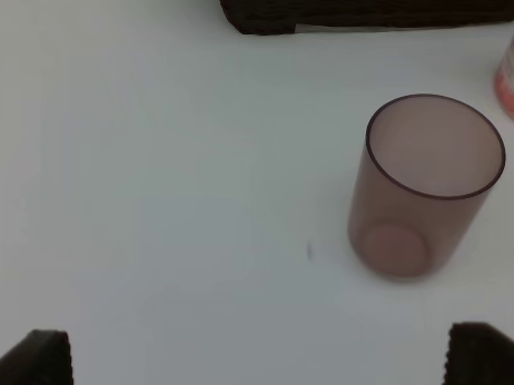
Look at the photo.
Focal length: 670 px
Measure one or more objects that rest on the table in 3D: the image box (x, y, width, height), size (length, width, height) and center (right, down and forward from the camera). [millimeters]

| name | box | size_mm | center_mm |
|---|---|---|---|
| translucent brown cup | [348, 95, 158, 183] | [66, 66, 98] | [88, 4, 382] |

